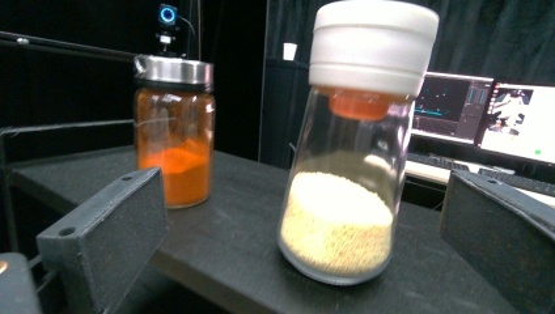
The metal-lidded jar @ (173, 131) width? Round it. Reply in plain English.

About 5cm.

What size is the metal-lidded jar @ (173, 131) along its longest edge? Round it. Reply in plain English.

close to 10cm

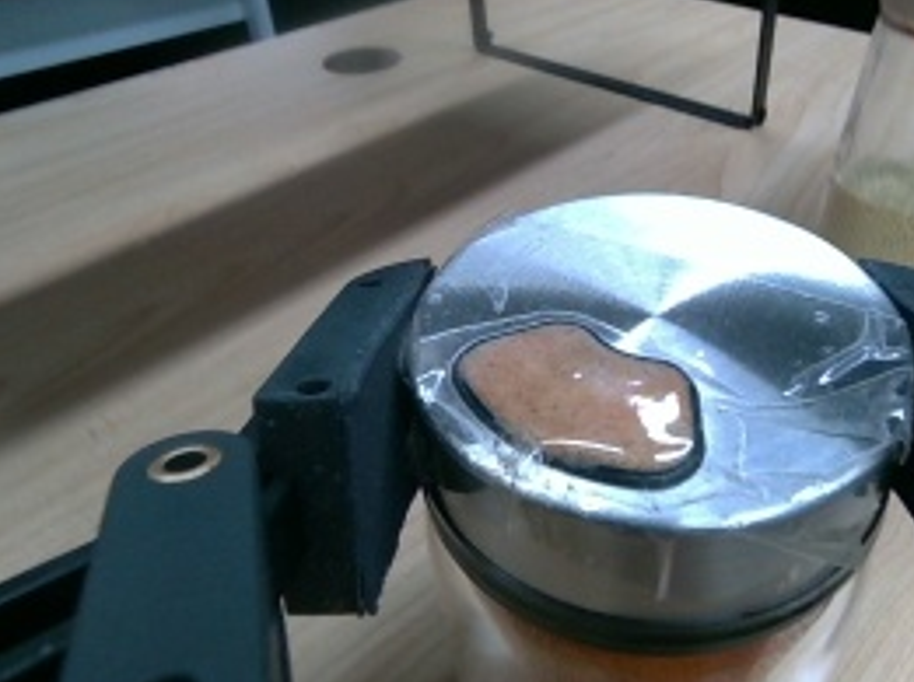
The shiny metal lid @ (663, 379) width? Round it. Reply in plain English.

About 5cm.

